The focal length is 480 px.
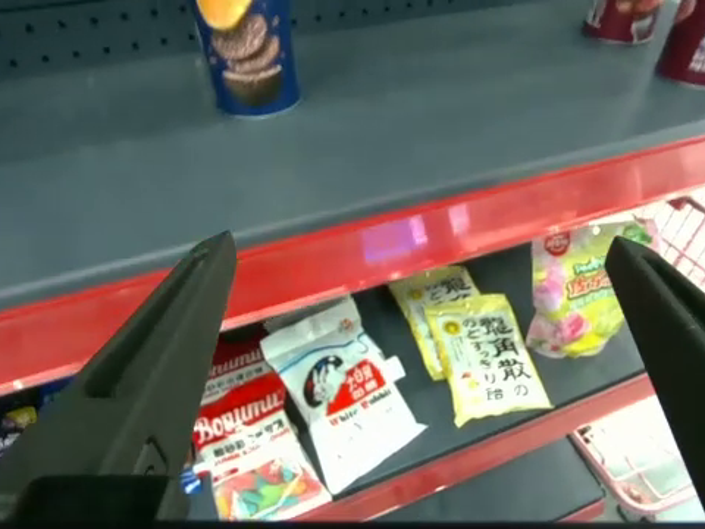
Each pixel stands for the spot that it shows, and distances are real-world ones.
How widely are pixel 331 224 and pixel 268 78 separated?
14.1cm

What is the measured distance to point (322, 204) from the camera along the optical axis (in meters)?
0.280

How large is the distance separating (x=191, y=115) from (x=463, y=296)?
48.4 cm

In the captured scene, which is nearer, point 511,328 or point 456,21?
point 456,21

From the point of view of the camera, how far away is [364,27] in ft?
1.645

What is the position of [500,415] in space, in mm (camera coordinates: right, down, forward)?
(191, 195, 607)

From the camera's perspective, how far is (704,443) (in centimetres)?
8.7

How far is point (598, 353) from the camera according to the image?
67.4 centimetres

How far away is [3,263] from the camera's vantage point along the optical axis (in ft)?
0.868

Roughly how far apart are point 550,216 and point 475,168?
59 mm

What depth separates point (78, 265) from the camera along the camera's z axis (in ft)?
0.848

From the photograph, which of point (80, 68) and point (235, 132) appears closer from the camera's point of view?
point (235, 132)

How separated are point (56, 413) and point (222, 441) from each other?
0.544 m

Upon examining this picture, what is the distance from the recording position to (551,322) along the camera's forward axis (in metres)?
0.631

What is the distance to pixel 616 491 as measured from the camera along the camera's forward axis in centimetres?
89.0

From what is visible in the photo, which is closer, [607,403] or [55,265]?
[55,265]

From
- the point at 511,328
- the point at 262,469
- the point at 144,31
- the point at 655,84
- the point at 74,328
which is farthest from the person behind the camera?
the point at 511,328

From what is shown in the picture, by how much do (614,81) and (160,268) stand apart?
371 mm

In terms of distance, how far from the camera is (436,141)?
326mm

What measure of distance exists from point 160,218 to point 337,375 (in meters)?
0.387

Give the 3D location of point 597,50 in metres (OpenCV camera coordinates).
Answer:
(0.227, -0.198, 0.433)

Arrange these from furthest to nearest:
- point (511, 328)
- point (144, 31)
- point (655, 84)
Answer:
point (511, 328) → point (144, 31) → point (655, 84)

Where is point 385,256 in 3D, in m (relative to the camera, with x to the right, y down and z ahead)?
(0.020, -0.004, 0.281)
